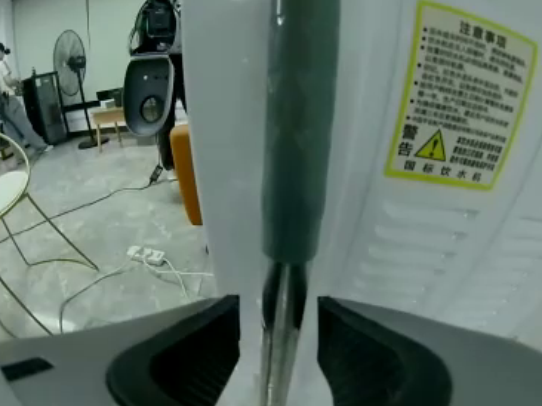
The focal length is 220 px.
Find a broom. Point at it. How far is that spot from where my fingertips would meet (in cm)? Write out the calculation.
Where the fingertips would meet: pixel (259, 295), depth ≈ 10.7 cm
Broom: pixel (301, 113), depth ≈ 7.7 cm
Ahead = object depth − fingertip depth = 7.7 − 10.7 = -3.0 cm
Right of the fingertips ≈ 1.7 cm
Down from the fingertips ≈ -8.0 cm
Straight-line distance = √(ahead² + right² + down²) = √((-3.0)² + 1.7² + (-8.0)²) = 8.7 cm
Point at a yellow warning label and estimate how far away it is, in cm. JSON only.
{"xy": [458, 98], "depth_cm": 7.5}
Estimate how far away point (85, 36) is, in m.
2.423
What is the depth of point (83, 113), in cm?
280.8
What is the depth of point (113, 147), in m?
2.372
